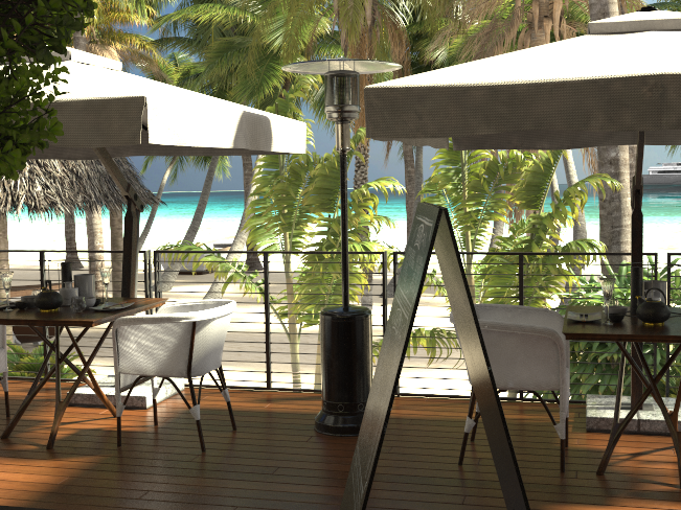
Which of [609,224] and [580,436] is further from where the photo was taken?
[609,224]

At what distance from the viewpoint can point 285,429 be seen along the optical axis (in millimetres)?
5561

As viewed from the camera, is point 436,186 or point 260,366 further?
point 260,366

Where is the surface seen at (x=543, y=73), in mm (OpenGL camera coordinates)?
(828, 740, -3764)

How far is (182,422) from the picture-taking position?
5749 millimetres

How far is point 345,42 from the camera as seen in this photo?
1954 centimetres

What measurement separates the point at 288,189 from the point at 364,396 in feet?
21.9

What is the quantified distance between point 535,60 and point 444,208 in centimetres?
129

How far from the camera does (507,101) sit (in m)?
3.70

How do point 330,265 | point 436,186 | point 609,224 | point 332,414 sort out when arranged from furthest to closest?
1. point 436,186
2. point 609,224
3. point 330,265
4. point 332,414

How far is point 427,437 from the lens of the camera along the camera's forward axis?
532 centimetres

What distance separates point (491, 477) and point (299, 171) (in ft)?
24.8

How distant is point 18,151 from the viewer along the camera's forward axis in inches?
62.0

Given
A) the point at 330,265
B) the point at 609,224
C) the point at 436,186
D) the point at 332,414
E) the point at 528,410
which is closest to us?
the point at 332,414

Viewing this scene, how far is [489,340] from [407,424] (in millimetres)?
1168

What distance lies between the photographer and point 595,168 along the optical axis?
17653mm

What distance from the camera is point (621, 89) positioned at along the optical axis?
141 inches

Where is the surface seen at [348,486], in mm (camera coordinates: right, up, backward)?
(35, -951, -3807)

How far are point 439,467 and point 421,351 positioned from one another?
1408cm

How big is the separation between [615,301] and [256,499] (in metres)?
2.08

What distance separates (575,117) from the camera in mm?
3634

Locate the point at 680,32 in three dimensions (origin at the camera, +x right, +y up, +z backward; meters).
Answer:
(1.59, 1.04, -4.30)

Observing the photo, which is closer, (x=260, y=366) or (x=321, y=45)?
(x=260, y=366)
